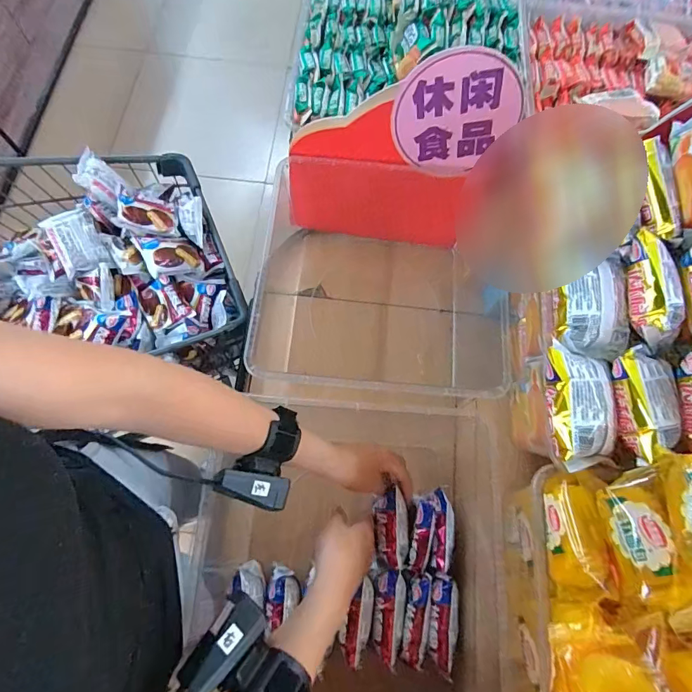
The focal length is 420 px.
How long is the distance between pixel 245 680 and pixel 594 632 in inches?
9.67

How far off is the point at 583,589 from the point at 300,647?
223mm

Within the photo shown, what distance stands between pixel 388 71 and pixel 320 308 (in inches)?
13.69

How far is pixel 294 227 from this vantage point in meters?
0.674

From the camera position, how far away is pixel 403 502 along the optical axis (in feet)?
1.649

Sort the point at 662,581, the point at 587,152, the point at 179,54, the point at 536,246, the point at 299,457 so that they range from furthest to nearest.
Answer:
the point at 179,54
the point at 536,246
the point at 587,152
the point at 299,457
the point at 662,581

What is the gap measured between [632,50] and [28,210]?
3.191ft

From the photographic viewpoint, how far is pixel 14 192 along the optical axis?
0.722 m

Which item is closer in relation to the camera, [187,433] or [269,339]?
[187,433]

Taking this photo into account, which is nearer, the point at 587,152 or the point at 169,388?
the point at 169,388

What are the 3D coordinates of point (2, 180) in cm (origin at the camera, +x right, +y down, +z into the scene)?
(-56.7, -27.3, 70.1)

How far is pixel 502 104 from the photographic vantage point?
1.656 feet

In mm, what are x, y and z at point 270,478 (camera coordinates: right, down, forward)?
(-74, 130, 418)

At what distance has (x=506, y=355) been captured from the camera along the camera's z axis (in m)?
0.502

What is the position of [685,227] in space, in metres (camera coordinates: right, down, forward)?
(0.292, -0.101, 0.364)

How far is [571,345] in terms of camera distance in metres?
0.360

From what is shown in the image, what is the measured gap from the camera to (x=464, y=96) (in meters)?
0.499

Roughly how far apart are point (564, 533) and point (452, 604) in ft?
0.719

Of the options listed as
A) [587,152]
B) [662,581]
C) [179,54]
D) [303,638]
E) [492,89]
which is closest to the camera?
[662,581]

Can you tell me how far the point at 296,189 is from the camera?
2.009 feet

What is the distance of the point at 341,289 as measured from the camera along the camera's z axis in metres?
0.671

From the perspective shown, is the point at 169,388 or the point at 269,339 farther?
the point at 269,339

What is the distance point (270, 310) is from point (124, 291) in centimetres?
25.9
